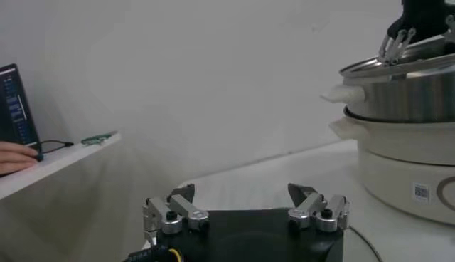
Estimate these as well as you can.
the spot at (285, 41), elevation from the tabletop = 313mm
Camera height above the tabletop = 258mm
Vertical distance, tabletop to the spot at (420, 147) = 114mm
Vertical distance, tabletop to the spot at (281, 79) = 219mm
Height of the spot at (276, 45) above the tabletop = 310mm
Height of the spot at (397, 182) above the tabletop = 54mm
